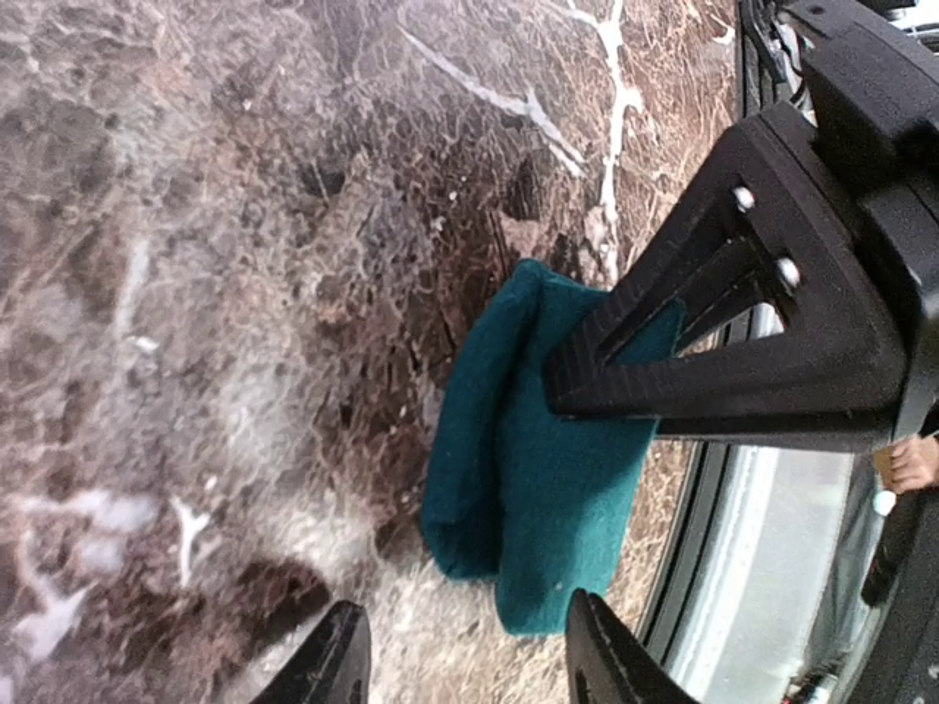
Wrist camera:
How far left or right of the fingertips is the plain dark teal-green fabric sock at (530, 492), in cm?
1.4 centimeters to the right, roughly.
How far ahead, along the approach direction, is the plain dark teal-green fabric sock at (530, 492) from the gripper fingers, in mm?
About 25 millimeters along the axis.
